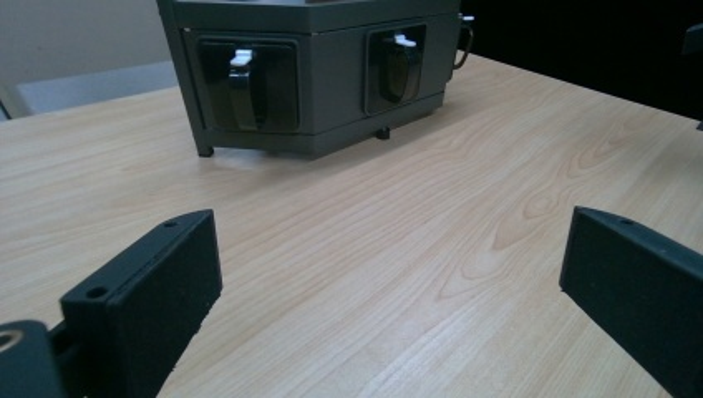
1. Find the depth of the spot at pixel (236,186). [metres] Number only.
0.415
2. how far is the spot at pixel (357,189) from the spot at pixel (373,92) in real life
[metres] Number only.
0.139
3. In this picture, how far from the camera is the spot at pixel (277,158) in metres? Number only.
0.470
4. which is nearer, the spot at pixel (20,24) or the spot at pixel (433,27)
spot at pixel (433,27)
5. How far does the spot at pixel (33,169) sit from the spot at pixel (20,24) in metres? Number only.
1.130
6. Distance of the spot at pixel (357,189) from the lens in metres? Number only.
0.420
